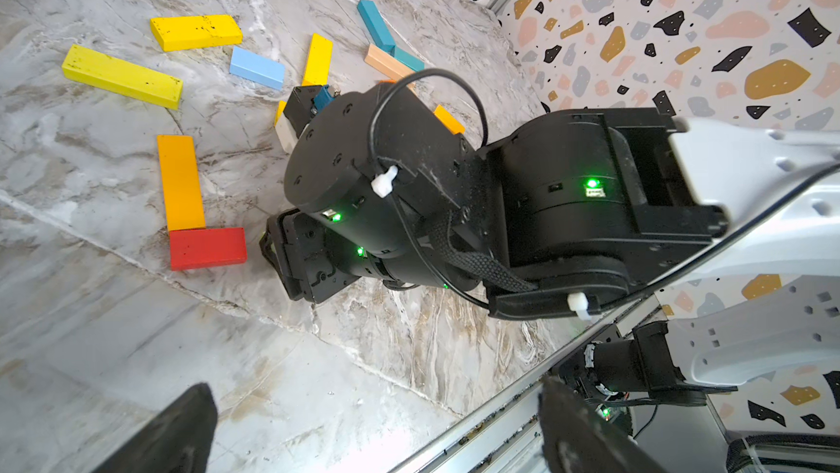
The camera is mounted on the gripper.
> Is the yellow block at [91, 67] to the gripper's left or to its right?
left
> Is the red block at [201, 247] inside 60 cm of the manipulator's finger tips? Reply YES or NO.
YES
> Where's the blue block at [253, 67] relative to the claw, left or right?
left
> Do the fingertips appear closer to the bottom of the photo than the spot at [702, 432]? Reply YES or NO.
NO
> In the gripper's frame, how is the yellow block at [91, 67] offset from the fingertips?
left by 25.9 cm, up by 6.4 cm, forward by 26.0 cm
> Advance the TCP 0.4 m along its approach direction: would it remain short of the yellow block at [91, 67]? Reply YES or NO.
NO
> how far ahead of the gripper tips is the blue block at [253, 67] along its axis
34.9 cm
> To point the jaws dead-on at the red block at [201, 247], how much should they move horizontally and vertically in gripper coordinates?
left by 15.0 cm, down by 6.5 cm
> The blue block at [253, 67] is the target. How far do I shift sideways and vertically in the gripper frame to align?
left by 14.2 cm, up by 5.7 cm
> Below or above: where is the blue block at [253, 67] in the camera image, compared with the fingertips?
above
